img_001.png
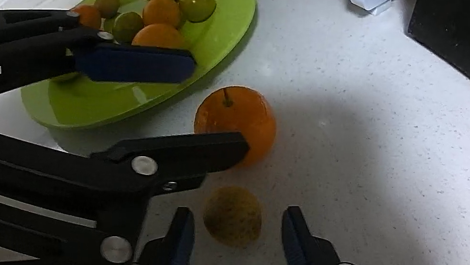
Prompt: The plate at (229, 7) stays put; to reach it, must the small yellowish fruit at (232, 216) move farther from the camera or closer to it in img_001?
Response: Farther

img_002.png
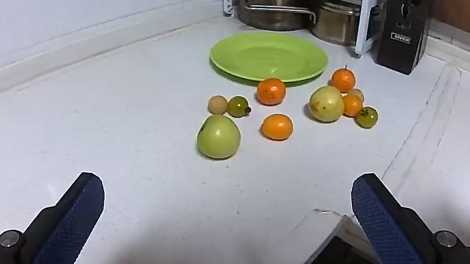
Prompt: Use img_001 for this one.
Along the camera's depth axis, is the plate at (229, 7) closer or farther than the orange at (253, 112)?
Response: Farther

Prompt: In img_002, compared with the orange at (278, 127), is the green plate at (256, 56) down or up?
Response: Up

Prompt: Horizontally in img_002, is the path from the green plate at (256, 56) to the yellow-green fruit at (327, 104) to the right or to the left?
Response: Right

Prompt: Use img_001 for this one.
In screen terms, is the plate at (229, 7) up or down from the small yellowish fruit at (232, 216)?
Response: Up

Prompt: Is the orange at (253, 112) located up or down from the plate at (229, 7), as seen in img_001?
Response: Down

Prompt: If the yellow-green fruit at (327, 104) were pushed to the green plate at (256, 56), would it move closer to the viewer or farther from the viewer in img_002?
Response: Farther

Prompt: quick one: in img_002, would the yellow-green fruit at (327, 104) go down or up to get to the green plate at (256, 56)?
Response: Up

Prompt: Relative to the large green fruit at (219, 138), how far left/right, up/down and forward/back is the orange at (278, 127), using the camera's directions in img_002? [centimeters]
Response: 7 cm right, then 1 cm up, then 4 cm forward

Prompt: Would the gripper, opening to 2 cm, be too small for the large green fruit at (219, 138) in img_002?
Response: Yes

